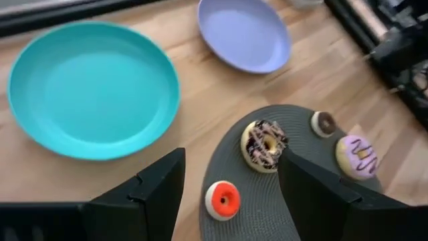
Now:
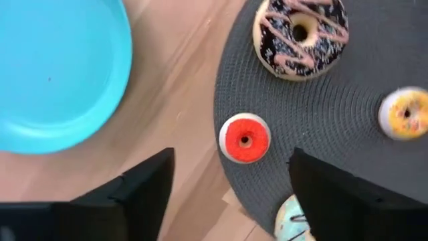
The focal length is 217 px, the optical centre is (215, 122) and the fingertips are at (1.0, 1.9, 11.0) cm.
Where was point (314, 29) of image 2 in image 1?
[274, 146]
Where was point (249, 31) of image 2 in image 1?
[238, 135]
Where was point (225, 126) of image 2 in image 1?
[214, 185]
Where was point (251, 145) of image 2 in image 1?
[227, 205]
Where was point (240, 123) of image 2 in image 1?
[225, 185]
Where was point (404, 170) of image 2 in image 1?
out of view
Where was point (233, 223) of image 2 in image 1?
out of view
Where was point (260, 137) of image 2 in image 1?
[235, 199]
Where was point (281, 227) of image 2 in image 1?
out of view
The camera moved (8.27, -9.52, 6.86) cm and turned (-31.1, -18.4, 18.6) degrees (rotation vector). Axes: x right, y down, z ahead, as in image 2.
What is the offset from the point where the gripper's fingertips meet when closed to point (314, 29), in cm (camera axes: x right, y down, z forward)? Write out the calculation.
Same point in image 1: (274, 146)
Lens distortion: small
With the camera's turn undone = (274, 146) rotated by (31.1, 18.4, -18.6) degrees = (358, -27)
Parallax in y = -27 - 29 = -56 px
Pixels from centre = -27 - 122 = -149 px
Depth = (focal length × move down - pixels from centre × move ahead) / parallax = (217 × (-9.52) - (-149) × 6.86) / (-56) = (-2065.84 - (-1022.14)) / (-56) = -1043.7 / (-56) = 18.6 cm
Right of the camera = (x - centre x) × depth / focal length = (314 - 215) × 18.6 / 217 = 8.5 cm
Down from the camera = (y - centre y) × depth / focal length = (29 - 122) × 18.6 / 217 = -8.0 cm
From the fingertips = (right, down, depth) - fingertips = (8.5, -8.0, 18.6) - (1.0, 1.9, 11.0) = (7.5, -9.9, 7.6) cm
Is that point where the fingertips would close? no
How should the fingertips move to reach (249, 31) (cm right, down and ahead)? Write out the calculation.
Same point in image 1: (238, 135)
Lens distortion: small
With the camera's turn undone = (238, 135) rotated by (31.1, 18.4, -18.6) degrees = (305, -21)
Parallax in x = 305 - 249 = 56 px
Pixels from centre = 305 - 215 = 90 px
Depth = (focal length × move right - pixels from centre × move ahead) / parallax = (217 × 8.27 - 90 × 6.86) / 56 = (1794.59 - 617.4) / 56 = 1177.19 / 56 = 21.0 cm
Right of the camera = (x - centre x) × depth / focal length = (249 - 215) × 21.0 / 217 = 3.3 cm
Down from the camera = (y - centre y) × depth / focal length = (31 - 122) × 21.0 / 217 = -8.8 cm
From the fingertips = (right, down, depth) - fingertips = (3.3, -8.8, 21.0) - (1.0, 1.9, 11.0) = (2.3, -10.7, 10.0) cm
Is that point where the fingertips would close? no
